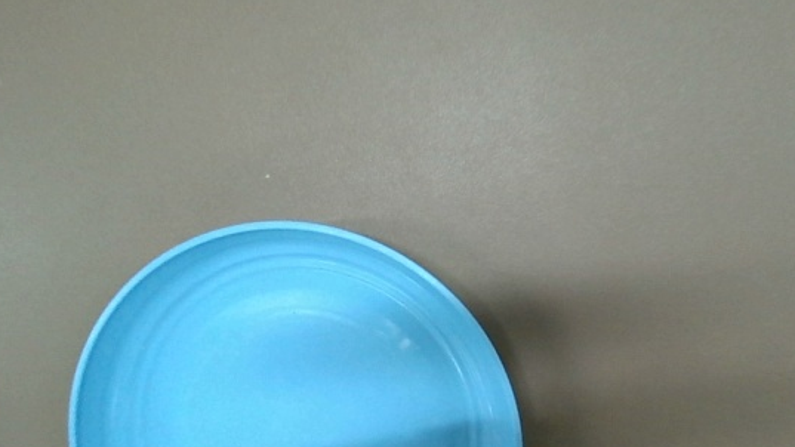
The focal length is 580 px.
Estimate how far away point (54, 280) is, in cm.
26.8
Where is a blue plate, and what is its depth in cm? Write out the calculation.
Location: (277, 367)
Edge pixels: (71, 432), (501, 365)
Span in the image = √((501 - 71)² + (432 - 365)²) = 435 px
Actual span ≈ 18.9 cm
Depth = focal length × actual span / span in the image = 580 × 18.9 / 435 = 25.2 cm
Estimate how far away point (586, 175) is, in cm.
24.4
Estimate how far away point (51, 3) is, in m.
0.25
